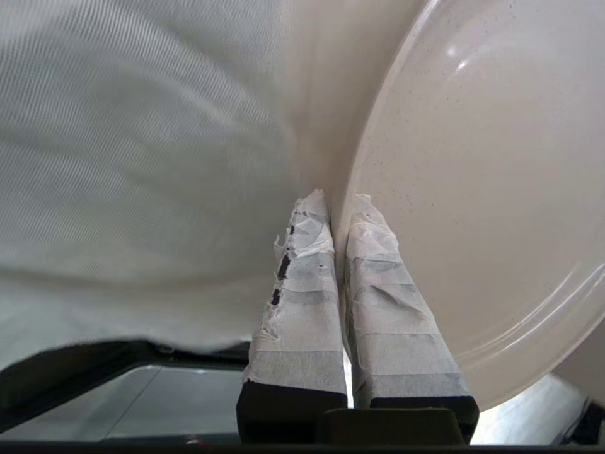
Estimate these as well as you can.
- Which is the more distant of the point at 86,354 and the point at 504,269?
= point at 86,354
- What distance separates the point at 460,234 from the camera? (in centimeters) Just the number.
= 18.9
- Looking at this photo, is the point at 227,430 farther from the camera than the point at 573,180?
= yep
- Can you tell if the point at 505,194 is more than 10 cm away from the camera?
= yep
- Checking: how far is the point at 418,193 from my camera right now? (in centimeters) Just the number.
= 17.2
